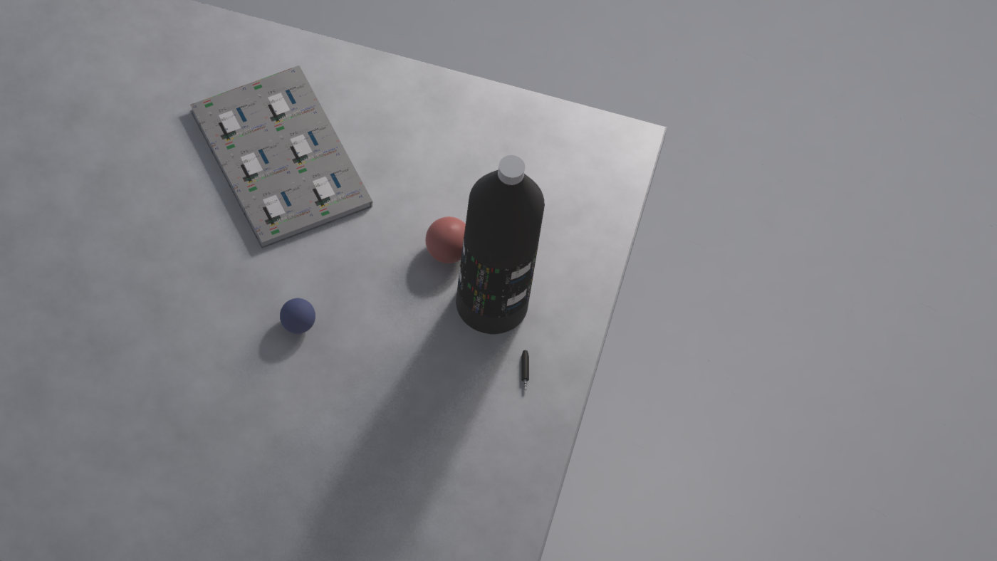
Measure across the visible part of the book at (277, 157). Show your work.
Physical size ~ 15.0 cm
Edge pixels: (227, 183), (332, 129)
Size in pixels = sqrt((332 - 227)**2 + (183 - 129)**2) = 118 px
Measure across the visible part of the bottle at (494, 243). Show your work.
Physical size ~ 8.6 cm
Edge pixels: (464, 238), (537, 250)
Size in pixels = sqrt((537 - 464)**2 + (250 - 238)**2) = 74 px
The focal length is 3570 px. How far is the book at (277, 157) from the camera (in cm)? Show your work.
Distance from the camera = focal length * physical size / size in pixels = 3570 * 15.0 / 118 = 453.8 cm
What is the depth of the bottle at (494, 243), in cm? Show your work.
Distance from the camera = focal length * physical size / size in pixels = 3570 * 8.6 / 74 = 414.9 cm
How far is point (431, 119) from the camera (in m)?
4.44
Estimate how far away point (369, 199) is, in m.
4.36
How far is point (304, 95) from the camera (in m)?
4.43
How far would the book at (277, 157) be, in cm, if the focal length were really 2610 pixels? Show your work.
Distance from the camera = focal length * physical size / size in pixels = 2610 * 15.0 / 118 = 331.8 cm
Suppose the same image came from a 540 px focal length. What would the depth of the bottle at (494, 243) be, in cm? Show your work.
Distance from the camera = focal length * physical size / size in pixels = 540 * 8.6 / 74 = 62.8 cm
